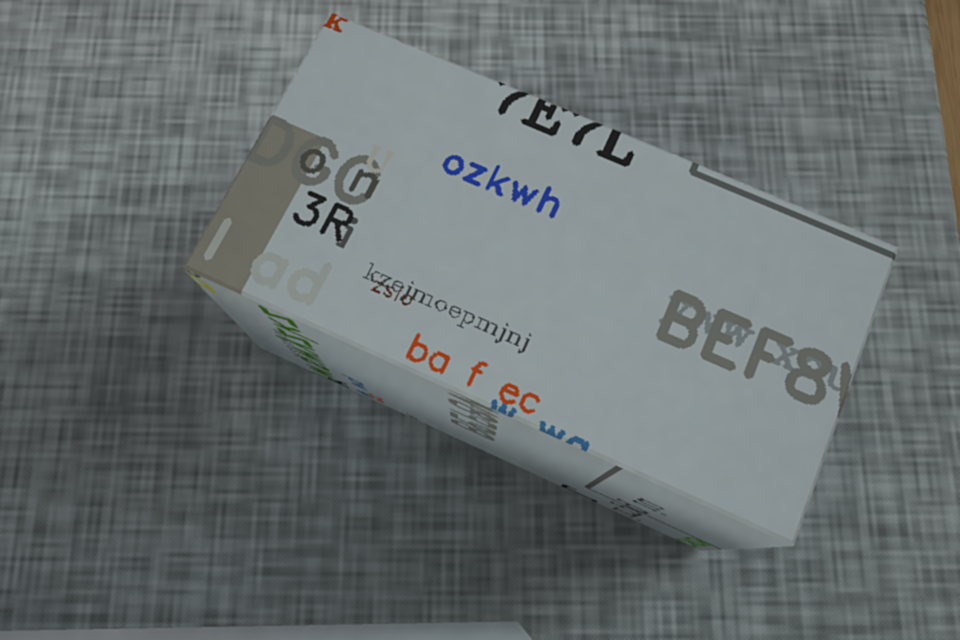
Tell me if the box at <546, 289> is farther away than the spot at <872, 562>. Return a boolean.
False
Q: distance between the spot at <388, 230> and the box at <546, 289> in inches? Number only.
1.4
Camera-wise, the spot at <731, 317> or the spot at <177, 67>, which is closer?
spot at <731, 317>
